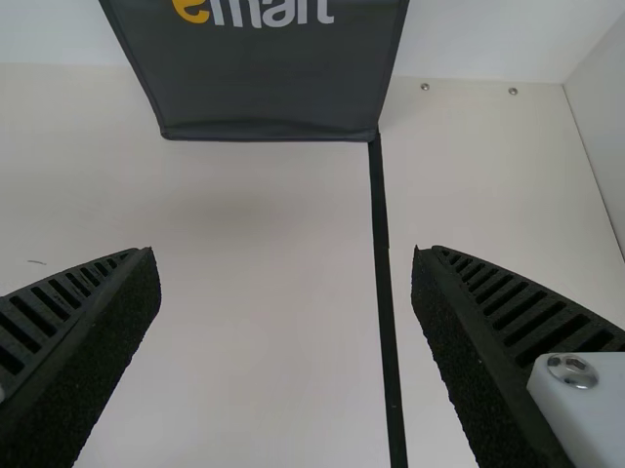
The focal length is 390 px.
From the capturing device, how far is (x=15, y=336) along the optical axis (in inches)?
3.00

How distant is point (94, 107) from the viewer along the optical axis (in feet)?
1.78

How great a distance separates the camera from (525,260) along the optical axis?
0.48 meters

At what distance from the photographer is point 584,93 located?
0.56 m

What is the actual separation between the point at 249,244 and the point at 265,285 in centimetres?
5.6

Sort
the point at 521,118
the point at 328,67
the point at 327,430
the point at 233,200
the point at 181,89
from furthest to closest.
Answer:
the point at 521,118, the point at 233,200, the point at 181,89, the point at 328,67, the point at 327,430

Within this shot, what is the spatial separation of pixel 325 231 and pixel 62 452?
0.42 metres

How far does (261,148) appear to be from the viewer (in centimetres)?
52.7

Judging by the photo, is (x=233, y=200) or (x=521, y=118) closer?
(x=233, y=200)

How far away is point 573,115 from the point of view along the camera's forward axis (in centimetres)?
58.2

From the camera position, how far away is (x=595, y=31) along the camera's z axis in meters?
0.53

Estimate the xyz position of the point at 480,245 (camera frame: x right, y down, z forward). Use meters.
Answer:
(0.211, 0.015, 0.482)

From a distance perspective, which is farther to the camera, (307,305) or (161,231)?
(161,231)

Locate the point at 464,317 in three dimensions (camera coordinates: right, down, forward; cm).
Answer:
(3.3, 1.8, 8.3)

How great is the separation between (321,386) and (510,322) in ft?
1.15

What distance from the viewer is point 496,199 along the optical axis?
1.680 feet

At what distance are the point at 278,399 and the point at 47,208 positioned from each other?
368 millimetres

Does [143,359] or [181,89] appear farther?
[181,89]

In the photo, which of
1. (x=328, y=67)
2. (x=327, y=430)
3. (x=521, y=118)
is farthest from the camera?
(x=521, y=118)

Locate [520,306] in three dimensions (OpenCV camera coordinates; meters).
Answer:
(0.045, 0.016, 0.083)

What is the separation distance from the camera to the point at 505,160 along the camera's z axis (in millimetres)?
541

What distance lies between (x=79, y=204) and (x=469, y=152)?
1.724 ft

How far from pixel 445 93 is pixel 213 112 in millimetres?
353
